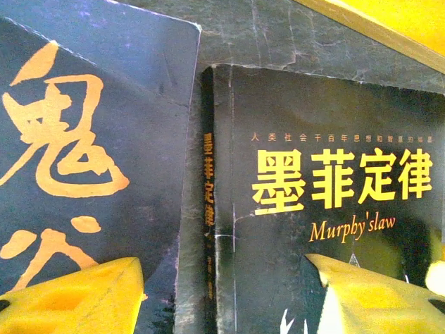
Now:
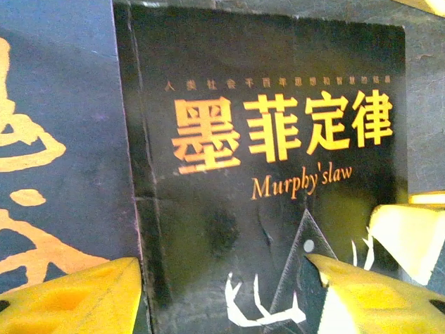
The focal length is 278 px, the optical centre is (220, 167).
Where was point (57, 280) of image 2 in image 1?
on the gripper
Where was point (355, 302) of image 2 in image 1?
on the gripper
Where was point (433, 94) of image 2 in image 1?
out of view
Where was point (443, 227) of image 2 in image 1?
out of view
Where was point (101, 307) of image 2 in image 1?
on the gripper
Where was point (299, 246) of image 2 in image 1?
hidden
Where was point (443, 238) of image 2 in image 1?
out of view
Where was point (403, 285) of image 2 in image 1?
on the gripper
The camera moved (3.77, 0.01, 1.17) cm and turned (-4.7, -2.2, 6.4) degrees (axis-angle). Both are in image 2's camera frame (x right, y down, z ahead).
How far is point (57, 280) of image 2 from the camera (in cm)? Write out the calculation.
Match in image 1: it moves with the camera, so can't triangulate
Depth ≈ 7.5 cm
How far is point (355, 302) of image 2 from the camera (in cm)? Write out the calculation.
Match in image 1: it moves with the camera, so can't triangulate
Depth ≈ 6.2 cm
